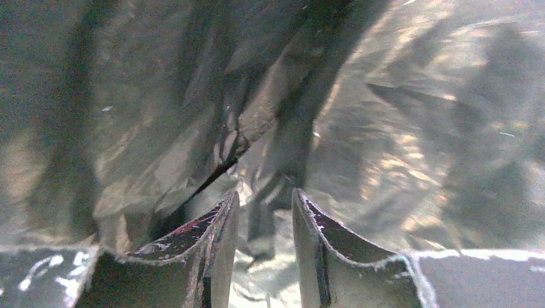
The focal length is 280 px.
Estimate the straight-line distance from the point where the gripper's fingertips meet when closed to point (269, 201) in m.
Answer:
0.038

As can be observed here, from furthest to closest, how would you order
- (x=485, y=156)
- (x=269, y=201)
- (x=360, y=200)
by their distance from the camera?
(x=269, y=201), (x=360, y=200), (x=485, y=156)

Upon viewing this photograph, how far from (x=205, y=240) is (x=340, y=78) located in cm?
10.7

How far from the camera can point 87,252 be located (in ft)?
0.109

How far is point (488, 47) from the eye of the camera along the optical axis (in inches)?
4.37

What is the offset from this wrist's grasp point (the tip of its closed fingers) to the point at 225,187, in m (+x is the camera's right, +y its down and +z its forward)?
(-0.029, 0.002, 0.050)

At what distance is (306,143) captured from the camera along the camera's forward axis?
16.4cm

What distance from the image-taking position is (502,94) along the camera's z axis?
0.113 meters

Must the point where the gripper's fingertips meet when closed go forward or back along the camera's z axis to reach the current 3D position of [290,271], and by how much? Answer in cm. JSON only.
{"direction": "forward", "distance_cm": 5.0}

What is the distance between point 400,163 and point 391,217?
0.031 metres

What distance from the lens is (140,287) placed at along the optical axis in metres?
0.043

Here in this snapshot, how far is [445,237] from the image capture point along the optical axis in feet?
0.465

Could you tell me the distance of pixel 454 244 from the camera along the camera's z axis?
0.459 feet

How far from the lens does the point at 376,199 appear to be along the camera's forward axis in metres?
0.153

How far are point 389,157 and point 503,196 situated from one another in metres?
0.051

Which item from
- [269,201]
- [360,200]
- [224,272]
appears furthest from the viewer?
[269,201]

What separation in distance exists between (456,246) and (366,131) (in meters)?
0.074

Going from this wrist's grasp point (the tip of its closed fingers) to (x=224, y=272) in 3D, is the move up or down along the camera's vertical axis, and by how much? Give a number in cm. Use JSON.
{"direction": "down", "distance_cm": 2.1}

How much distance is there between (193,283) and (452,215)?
0.433ft

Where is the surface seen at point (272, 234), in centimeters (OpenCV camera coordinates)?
(0.0, 5.4, 19.1)

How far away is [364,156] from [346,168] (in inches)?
0.49

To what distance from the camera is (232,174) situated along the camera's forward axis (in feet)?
0.649

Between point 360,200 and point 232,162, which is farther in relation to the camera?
point 232,162

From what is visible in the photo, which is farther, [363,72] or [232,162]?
[232,162]

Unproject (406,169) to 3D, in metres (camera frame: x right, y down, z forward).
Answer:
(0.069, 0.007, 0.143)

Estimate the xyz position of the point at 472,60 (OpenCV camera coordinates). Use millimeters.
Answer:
(84, -40, 115)

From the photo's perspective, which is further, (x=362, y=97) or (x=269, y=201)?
(x=269, y=201)
